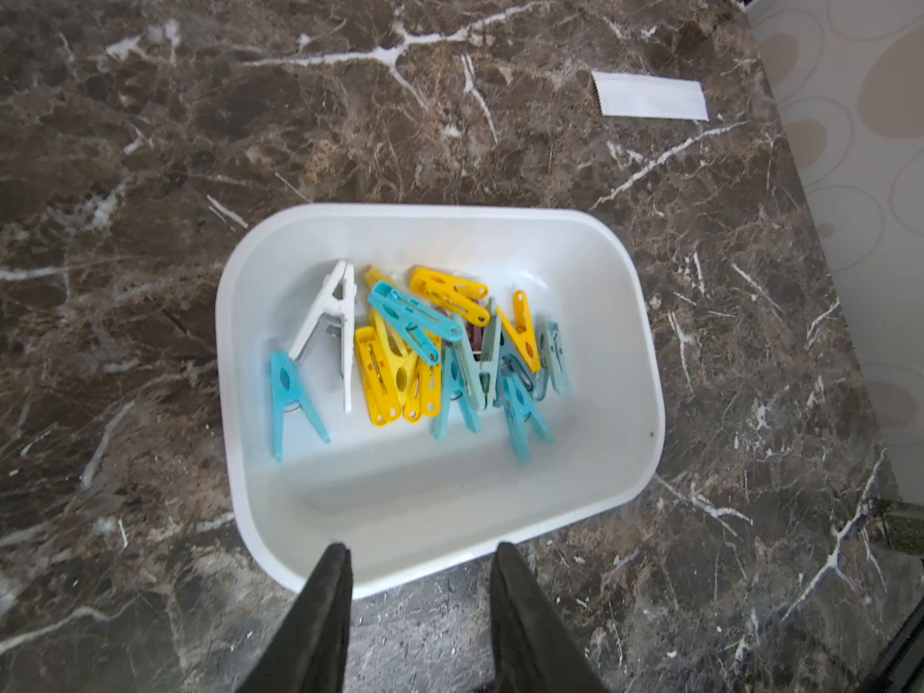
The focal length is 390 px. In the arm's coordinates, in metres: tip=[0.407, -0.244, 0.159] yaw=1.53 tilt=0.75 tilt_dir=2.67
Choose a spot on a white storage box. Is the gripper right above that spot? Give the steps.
White storage box: at (410, 503)
Where the gripper would land: (331, 489)
Offset right in the image ~ 0.047 m
Offset up in the image ~ -0.010 m
Image right, in the arm's axes = (cos(yaw), sin(yaw)) = (cos(1.53), sin(1.53)) = (0.041, 0.999)
Image up, in the arm's axes = (-sin(yaw), cos(yaw)) = (-0.999, 0.041)
Move = offset right * image right + offset up * image up = 0.047 * (0.041, 0.999) + (-0.010) * (-0.999, 0.041) = (0.012, 0.047) m
New position = tip + move = (0.407, -0.244) + (0.012, 0.047) = (0.419, -0.197) m
Length of the move = sqrt(0.012**2 + 0.047**2) = 0.049 m
Lined up (within 0.02 m)? 0.049 >= 0.02, so no
